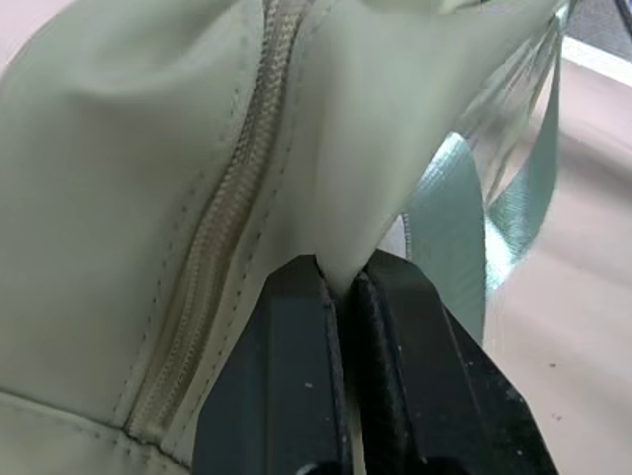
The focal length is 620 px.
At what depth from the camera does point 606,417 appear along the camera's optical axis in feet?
0.837

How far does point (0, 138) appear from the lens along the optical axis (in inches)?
4.33

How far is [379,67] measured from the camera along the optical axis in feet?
0.311

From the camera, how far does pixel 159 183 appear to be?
106 millimetres

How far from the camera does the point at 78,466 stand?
0.124 meters

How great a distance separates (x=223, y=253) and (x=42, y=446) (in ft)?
0.209

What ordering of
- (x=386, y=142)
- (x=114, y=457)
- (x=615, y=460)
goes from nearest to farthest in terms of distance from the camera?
(x=386, y=142) < (x=114, y=457) < (x=615, y=460)

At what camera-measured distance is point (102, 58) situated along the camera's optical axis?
0.106 meters

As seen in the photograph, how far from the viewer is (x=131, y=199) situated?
107 mm

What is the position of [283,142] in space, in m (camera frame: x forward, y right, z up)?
(0.099, -0.005, 0.015)

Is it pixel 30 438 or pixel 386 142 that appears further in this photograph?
pixel 30 438

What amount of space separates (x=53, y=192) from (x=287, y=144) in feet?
0.148

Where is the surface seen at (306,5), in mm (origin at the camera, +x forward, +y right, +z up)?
(101, -1, 38)

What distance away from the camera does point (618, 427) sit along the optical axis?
25.3 cm

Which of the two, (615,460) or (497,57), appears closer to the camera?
(497,57)

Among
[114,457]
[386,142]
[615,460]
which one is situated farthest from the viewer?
[615,460]

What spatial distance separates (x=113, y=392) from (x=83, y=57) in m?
0.062

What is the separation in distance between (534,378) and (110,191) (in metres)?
0.210

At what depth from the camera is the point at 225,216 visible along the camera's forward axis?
4.12 inches

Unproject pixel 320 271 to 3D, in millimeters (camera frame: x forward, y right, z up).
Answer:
(90, 1, -5)

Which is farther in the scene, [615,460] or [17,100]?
[615,460]

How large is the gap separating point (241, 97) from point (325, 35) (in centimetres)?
1.7

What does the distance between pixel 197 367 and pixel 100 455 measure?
31mm
